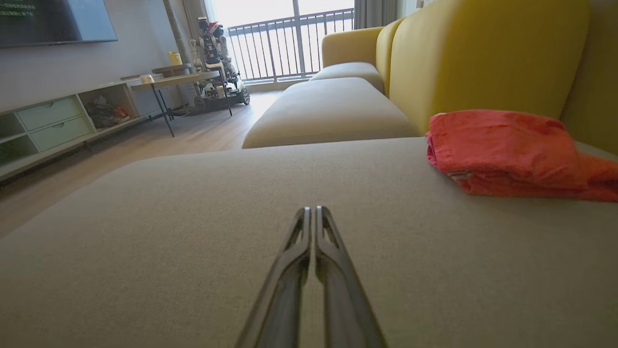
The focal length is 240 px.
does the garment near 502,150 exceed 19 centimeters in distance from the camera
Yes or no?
Yes.
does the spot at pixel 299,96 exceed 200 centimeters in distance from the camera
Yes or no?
No.
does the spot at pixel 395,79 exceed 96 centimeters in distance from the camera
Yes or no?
Yes.
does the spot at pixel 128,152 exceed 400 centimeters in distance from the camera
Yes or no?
No.
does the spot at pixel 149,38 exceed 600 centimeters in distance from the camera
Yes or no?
No.
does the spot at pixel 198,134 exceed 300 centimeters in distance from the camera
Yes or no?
No.
